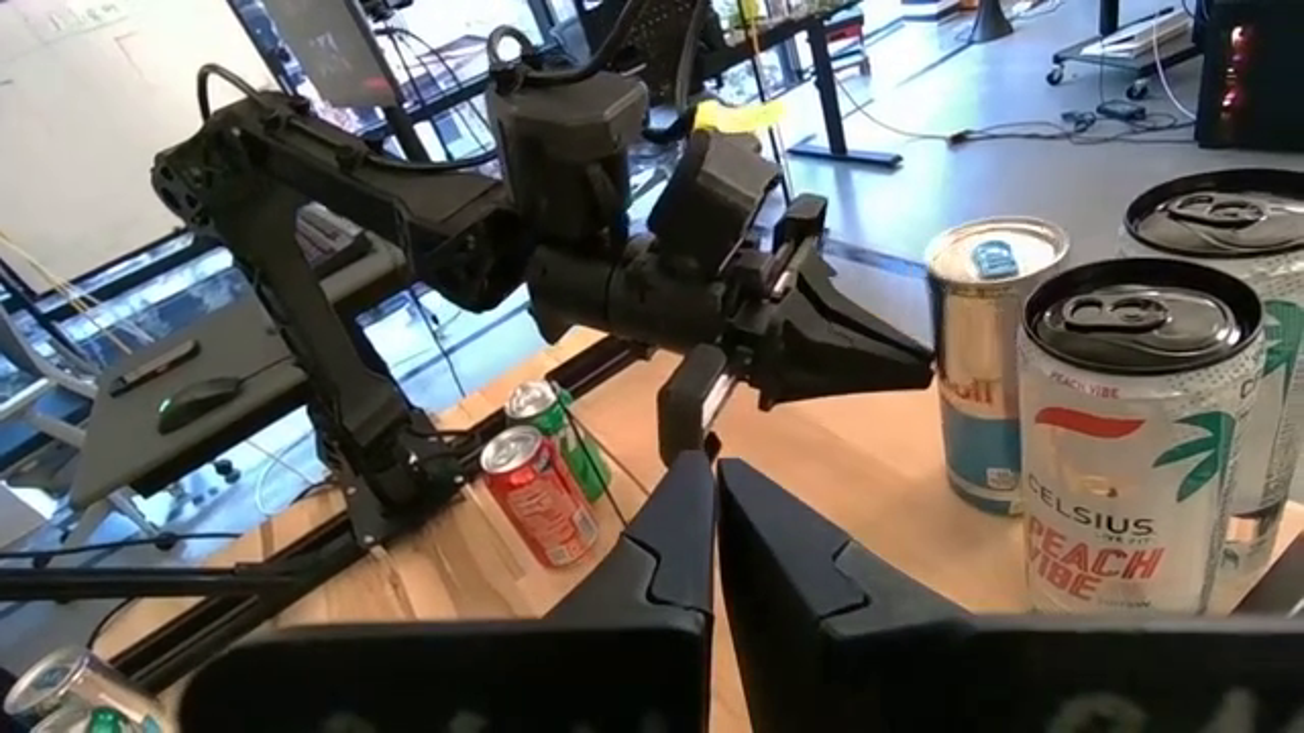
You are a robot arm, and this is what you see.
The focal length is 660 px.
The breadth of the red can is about 6 cm.
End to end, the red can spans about 13 cm.
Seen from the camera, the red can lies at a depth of 53 cm.
